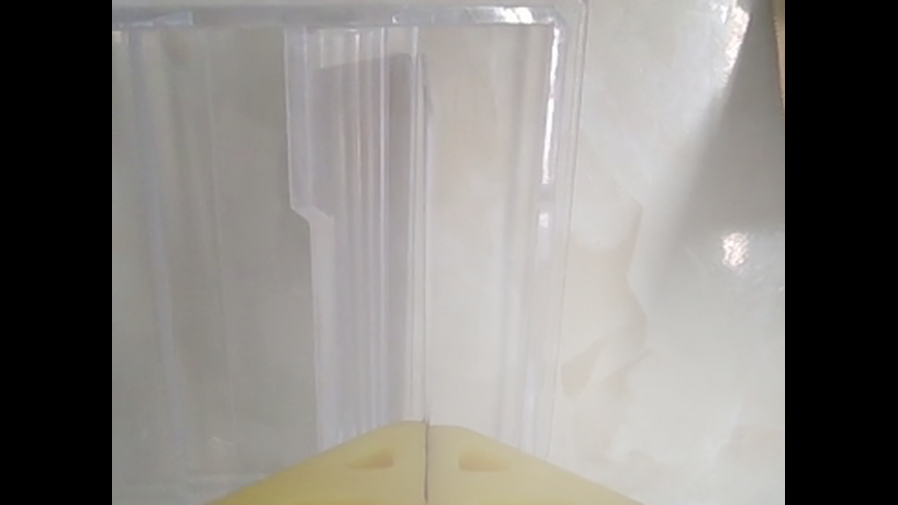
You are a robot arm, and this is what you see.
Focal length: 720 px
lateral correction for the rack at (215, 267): left: 4.2 centimetres
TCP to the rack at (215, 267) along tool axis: 5.3 centimetres
